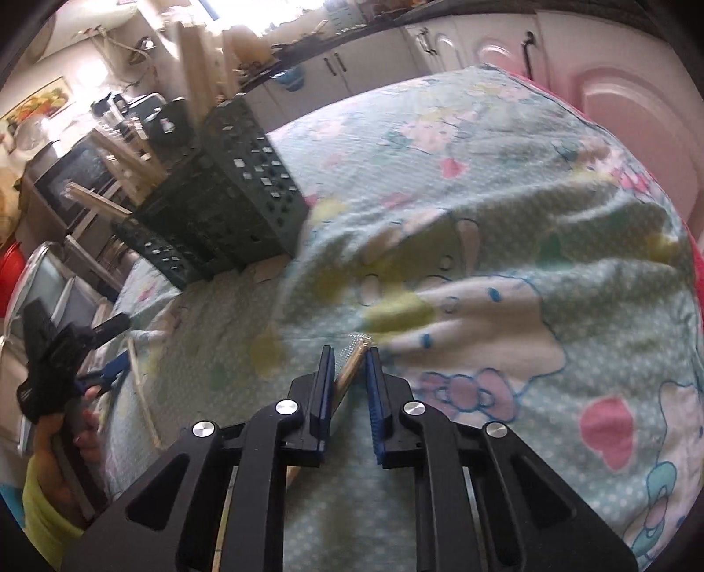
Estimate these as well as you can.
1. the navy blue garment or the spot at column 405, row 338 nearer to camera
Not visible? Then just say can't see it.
can't see it
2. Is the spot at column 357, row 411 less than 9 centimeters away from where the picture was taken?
No
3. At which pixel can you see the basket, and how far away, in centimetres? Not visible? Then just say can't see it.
column 247, row 185, 16.3 centimeters
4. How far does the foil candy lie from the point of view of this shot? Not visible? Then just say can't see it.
can't see it
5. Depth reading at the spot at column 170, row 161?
Approx. 20.7 centimeters
